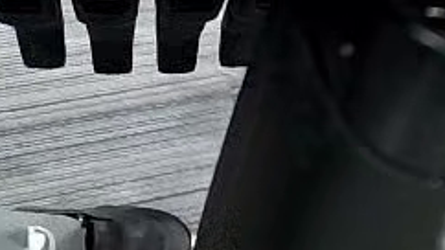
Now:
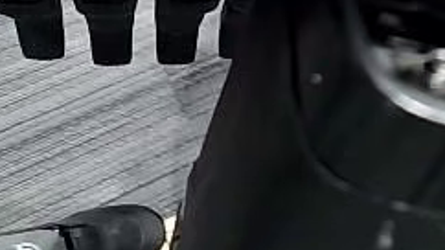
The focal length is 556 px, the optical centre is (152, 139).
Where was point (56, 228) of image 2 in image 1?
[80, 217]
